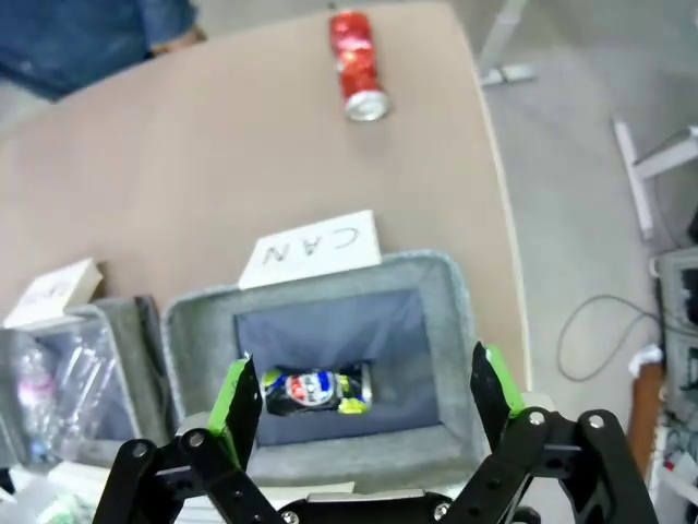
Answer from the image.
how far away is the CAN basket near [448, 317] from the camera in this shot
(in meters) Looks like 0.343 meters.
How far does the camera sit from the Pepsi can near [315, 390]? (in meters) 0.339 meters or so.
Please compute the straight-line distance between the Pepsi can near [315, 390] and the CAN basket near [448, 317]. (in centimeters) About 13.4 centimeters.
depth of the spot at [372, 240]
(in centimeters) Roughly 31.6 centimeters.
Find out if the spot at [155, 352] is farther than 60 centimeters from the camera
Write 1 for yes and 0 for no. 0
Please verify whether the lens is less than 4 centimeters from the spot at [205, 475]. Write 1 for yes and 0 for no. 0
